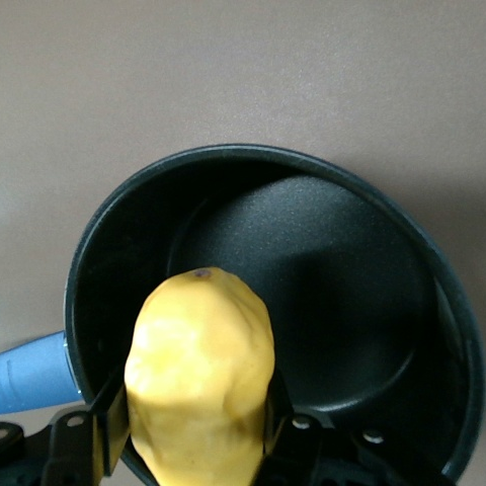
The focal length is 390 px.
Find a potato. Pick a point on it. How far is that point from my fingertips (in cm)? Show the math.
Where the fingertips would meet: pixel (200, 387), depth: about 16.4 cm
Potato: pixel (198, 380), depth: about 12.0 cm
Ahead = object depth - fingertip depth = 12.0 - 16.4 = -4.4 cm
Right of the fingertips: about 0.2 cm
Down from the fingertips: about -1.8 cm
Straight-line distance = sqrt(ahead^2 + right^2 + down^2) = sqrt((-4.4)^2 + 0.2^2 + (-1.8)^2) = 4.8 cm
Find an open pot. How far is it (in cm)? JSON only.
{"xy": [305, 293], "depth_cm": 21.0}
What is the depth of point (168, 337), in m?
0.124
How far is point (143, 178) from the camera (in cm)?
16.2
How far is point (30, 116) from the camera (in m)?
0.282
